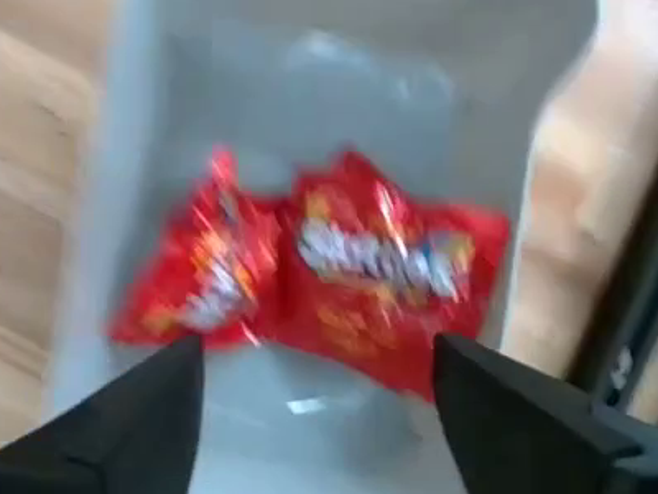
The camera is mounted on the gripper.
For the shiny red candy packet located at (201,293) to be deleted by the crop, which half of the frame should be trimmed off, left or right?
left

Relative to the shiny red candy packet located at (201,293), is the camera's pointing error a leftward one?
no

